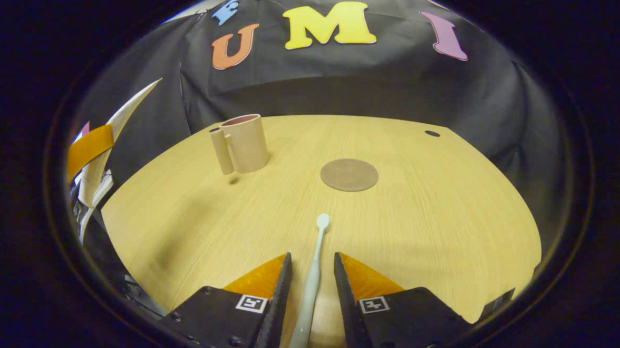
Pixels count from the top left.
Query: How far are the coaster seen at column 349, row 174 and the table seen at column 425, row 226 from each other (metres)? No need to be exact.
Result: Best guess: 0.15 m.
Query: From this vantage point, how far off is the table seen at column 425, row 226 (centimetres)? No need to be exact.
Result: Looks like 16 cm.
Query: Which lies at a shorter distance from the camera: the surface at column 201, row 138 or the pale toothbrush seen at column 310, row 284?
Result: Pretty sure it's the pale toothbrush seen at column 310, row 284.
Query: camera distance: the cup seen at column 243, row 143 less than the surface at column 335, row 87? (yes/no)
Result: yes
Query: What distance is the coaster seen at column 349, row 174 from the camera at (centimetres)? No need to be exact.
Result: The coaster seen at column 349, row 174 sits about 27 cm away.
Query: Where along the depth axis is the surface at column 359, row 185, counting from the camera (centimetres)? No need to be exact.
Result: It's roughly 24 cm from the lens.
